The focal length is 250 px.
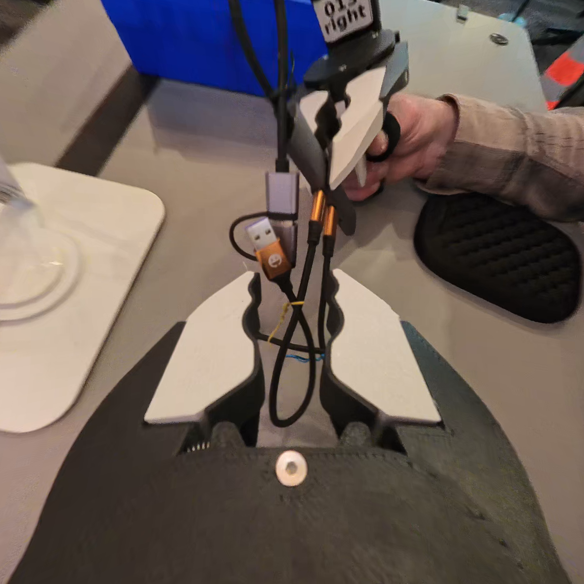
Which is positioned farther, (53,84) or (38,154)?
(53,84)

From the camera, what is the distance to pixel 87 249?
0.23 meters

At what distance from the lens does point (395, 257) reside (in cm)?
27.4

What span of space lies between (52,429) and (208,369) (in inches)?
8.07

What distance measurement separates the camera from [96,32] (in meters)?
0.35

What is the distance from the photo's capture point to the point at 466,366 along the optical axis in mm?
240

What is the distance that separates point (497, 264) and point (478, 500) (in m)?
0.29

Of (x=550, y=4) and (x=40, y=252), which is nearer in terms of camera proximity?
(x=40, y=252)

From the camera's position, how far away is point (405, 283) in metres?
0.27

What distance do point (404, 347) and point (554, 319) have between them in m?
0.29

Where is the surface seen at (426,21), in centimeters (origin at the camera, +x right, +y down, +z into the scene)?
(24.6, -49.2, 45.9)

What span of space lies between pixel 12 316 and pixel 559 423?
48.4cm

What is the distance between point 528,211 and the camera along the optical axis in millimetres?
300

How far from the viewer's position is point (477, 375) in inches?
9.35

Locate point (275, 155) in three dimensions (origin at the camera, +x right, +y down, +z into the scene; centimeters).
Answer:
(-1.9, -16.6, 30.7)

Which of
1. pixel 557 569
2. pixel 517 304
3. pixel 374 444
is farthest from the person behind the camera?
pixel 517 304

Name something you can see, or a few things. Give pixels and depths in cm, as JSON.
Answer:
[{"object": "grey adapter", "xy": [281, 192], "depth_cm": 12.2}, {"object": "loose orange USB-A plug", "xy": [269, 247], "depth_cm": 12.0}, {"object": "slim grey hub", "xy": [309, 150], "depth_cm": 13.3}, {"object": "grey table", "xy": [188, 150], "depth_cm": 29.4}]

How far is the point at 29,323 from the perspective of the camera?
0.21 m
